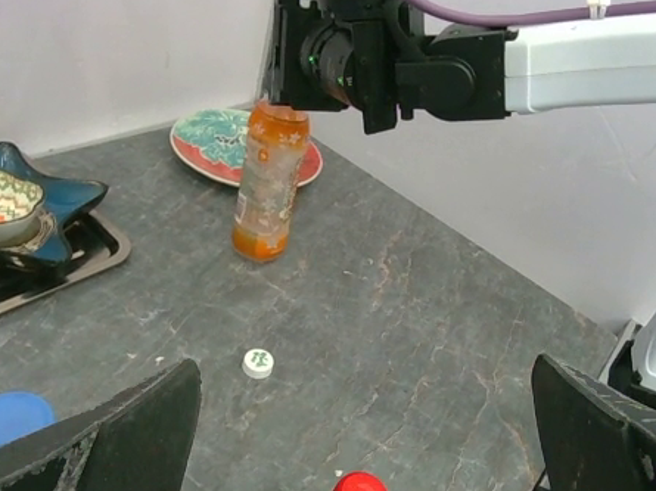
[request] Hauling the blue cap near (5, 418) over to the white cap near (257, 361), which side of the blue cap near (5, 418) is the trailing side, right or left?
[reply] left
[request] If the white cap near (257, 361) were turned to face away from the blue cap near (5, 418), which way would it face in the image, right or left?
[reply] right
